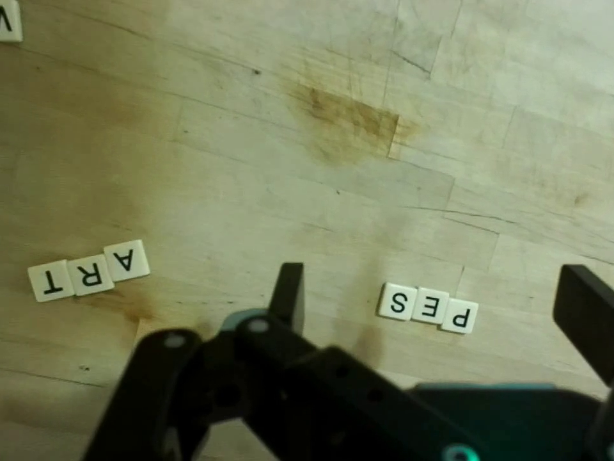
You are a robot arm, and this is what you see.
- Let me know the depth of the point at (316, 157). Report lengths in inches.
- 9.9 in
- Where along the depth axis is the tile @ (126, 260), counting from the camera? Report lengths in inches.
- 9.7 in
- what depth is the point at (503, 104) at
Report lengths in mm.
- 253 mm
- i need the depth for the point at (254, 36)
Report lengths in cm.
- 24.1 cm
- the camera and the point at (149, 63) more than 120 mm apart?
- Yes
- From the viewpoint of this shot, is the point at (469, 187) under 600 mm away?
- Yes
